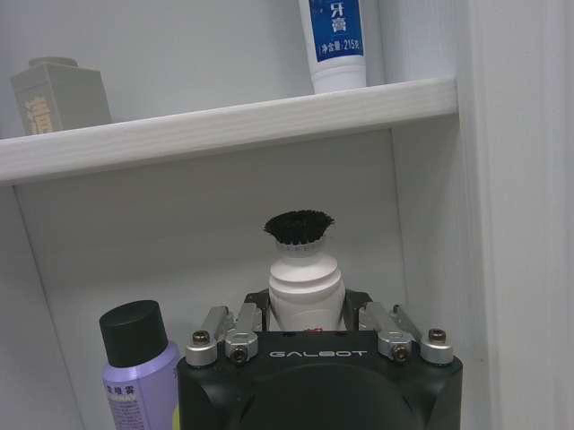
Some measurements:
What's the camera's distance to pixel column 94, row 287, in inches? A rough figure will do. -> roughly 10 inches
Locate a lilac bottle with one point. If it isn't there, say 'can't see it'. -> column 139, row 371
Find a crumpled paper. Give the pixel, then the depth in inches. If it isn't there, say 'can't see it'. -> can't see it
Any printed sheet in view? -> no
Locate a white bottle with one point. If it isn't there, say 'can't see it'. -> column 305, row 288
